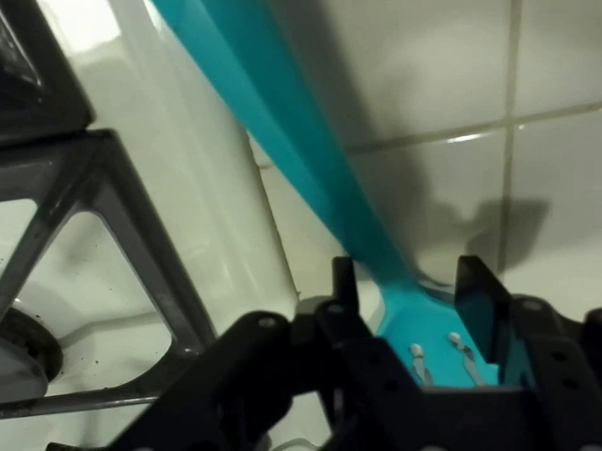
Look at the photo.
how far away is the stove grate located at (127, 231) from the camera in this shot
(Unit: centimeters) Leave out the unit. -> 17
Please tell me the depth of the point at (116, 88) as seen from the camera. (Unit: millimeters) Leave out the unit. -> 139
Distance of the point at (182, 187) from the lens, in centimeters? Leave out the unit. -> 16
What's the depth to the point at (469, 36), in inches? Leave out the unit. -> 5
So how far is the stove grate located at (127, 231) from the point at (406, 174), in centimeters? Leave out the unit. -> 10
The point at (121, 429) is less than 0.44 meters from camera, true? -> Yes
